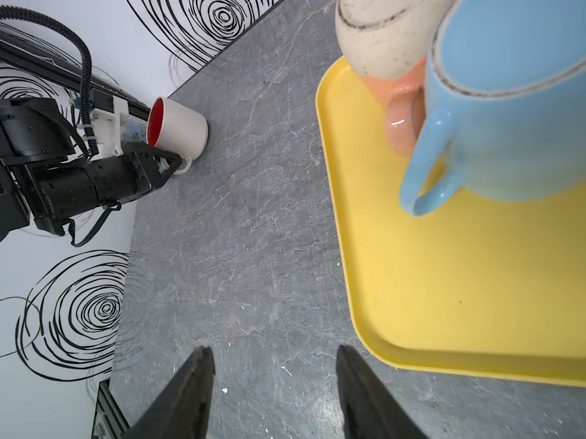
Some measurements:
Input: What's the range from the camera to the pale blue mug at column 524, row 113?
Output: ~9.5 centimetres
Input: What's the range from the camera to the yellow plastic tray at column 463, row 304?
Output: ~17.6 centimetres
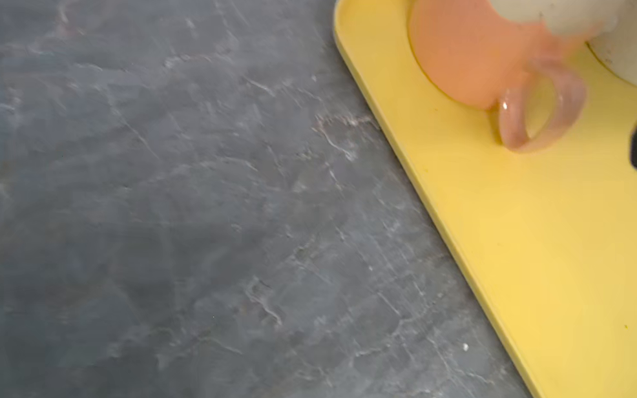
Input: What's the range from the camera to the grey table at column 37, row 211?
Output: ~19.0 centimetres
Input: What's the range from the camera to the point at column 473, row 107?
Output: ~25.1 centimetres
